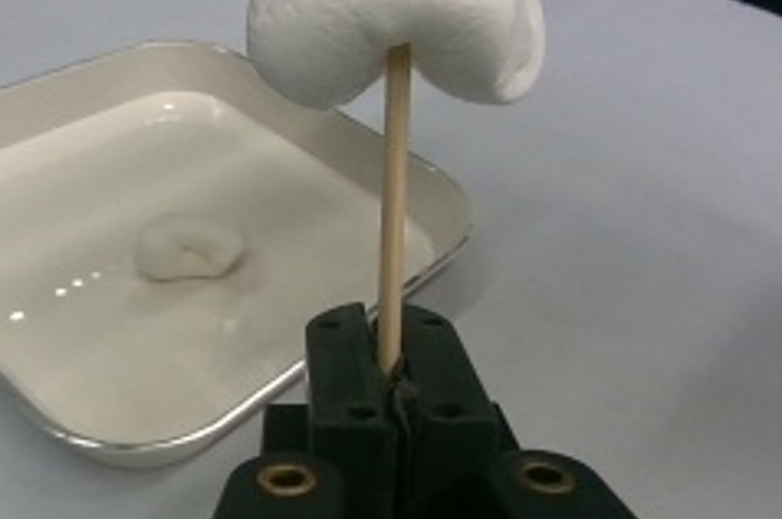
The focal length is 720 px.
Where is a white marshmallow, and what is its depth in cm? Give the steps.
Position in the image: (192, 244)
Edge pixels: (139, 248), (244, 248)
Apparent span = 244 - 139 = 105 px
Physical span ~ 3.2 cm
Depth = focal length * physical span / apparent span = 720 * 3.2 / 105 = 21.9 cm
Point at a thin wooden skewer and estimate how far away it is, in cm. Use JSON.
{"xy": [399, 54], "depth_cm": 9.8}
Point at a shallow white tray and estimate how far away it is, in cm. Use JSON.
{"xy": [1, 192], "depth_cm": 23.0}
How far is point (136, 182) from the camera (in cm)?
24.1
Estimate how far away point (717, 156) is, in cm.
30.2
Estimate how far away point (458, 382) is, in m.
0.08
